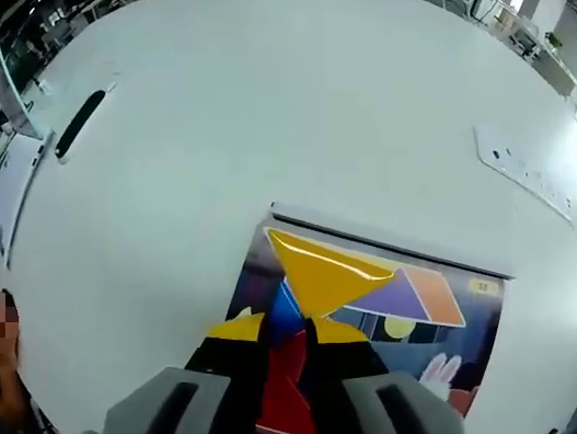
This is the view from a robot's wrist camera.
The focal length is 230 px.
Let me know the depth of the spot at (166, 270).
Looks like 15.5 cm.
Camera distance of the blue triangle at pixel (283, 306)?
Somewhere near 12.9 cm.
From the camera, how far is the pattern sheet at pixel (415, 321)?
Roughly 11.9 cm from the viewpoint.
What distance is the yellow triangle at pixel (329, 270) from the camera at?
Roughly 13.4 cm from the viewpoint.
Is the camera more than 26 cm away from the table at pixel (293, 88)?
No
What depth does the camera see the spot at (165, 59) at?
It's roughly 23.8 cm from the lens.
Can you estimate how far the yellow triangle at pixel (329, 270) is from the pattern sheet at pixel (415, 321)?
~6.7 cm
